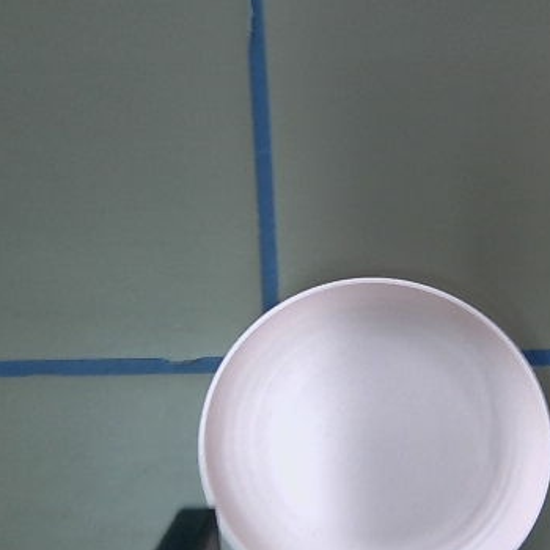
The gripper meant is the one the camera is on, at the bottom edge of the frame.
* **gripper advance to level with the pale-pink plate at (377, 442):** 26.6 cm
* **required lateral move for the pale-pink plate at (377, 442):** left
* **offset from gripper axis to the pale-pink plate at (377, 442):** left: 2.2 cm, then down: 7.2 cm
